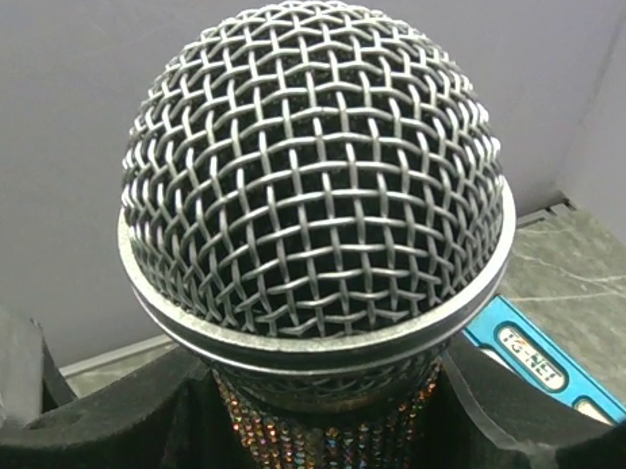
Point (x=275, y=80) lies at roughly 70 millimetres from the camera.
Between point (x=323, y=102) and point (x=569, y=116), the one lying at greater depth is point (x=569, y=116).
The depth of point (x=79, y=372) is 553 millimetres.
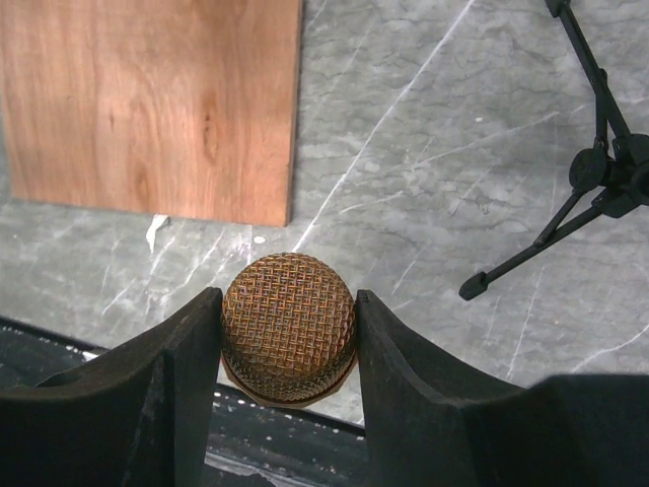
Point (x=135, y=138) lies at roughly 307 millimetres from the camera.
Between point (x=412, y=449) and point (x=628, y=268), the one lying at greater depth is point (x=628, y=268).
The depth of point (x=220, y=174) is 306 millimetres.
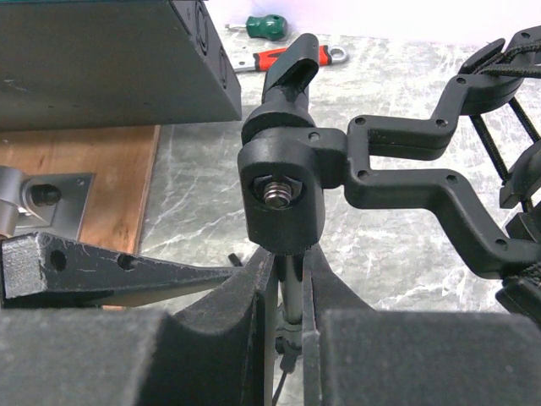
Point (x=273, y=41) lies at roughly 551 millimetres from the camera.
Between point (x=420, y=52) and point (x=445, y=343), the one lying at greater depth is point (x=420, y=52).
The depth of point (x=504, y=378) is 29 millimetres.
